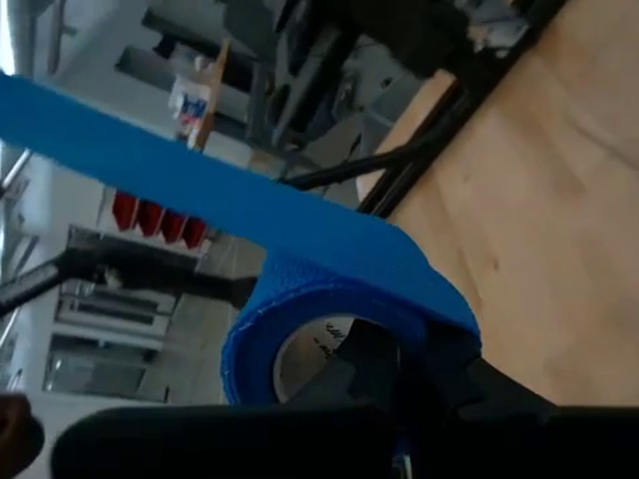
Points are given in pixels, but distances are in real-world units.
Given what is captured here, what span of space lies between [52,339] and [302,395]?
6.376 metres

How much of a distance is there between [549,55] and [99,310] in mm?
6102

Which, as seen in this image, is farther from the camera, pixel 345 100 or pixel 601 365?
pixel 345 100

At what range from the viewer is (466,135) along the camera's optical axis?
0.628 meters

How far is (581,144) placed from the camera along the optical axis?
0.438 meters

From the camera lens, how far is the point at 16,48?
4.251m

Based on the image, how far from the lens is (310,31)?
3.351 feet

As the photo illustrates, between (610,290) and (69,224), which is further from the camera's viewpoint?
(69,224)

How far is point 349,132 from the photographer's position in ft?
9.529

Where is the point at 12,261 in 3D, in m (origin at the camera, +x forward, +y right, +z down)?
(5.260, -3.537, 0.256)

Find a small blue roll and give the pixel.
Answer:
(316,349)

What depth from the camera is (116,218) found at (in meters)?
5.481

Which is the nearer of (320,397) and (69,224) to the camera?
(320,397)

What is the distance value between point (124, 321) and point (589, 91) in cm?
607.8

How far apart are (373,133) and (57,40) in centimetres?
410.6

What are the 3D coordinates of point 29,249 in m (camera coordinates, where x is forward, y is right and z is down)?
(5.377, -3.420, 0.120)

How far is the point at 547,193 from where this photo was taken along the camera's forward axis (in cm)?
46.2

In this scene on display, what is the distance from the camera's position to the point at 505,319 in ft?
1.530
